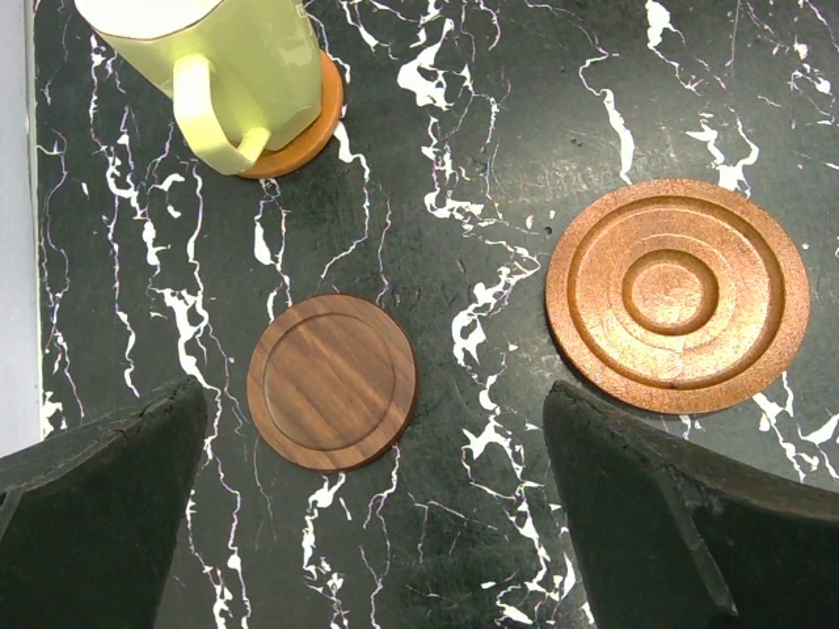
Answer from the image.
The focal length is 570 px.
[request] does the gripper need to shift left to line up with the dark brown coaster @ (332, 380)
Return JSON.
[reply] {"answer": true}
